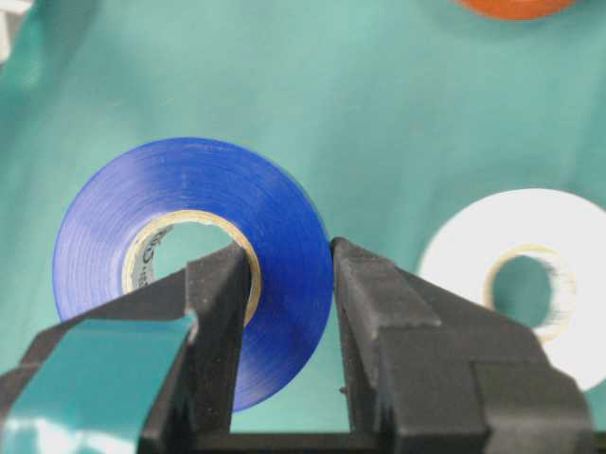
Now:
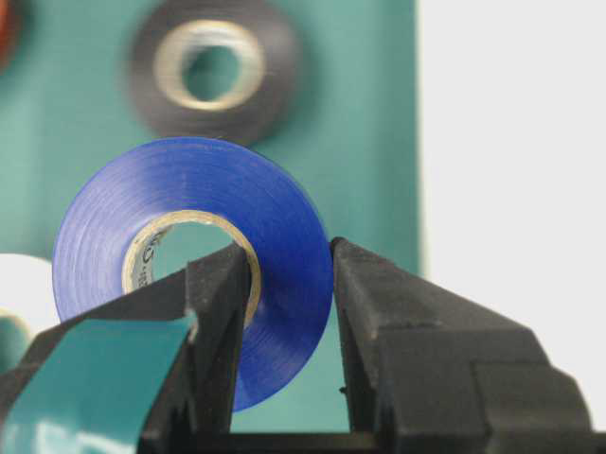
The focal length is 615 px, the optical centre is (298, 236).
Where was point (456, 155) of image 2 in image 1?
out of view
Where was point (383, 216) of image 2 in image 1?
out of view
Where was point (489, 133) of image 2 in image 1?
out of view
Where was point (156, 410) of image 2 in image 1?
on the gripper
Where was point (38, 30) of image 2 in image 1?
out of view
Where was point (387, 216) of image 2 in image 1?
out of view
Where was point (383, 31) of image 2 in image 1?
out of view
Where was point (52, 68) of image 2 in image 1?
out of view
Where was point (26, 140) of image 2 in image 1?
[580, 81]
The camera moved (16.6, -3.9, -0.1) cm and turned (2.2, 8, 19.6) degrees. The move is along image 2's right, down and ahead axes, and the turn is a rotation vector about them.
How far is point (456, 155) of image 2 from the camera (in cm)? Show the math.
Match in image 1: out of view, so can't triangulate
Depth ≈ 25.7 cm
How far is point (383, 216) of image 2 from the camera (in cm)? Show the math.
Match in image 1: out of view, so can't triangulate
Depth ≈ 25.6 cm
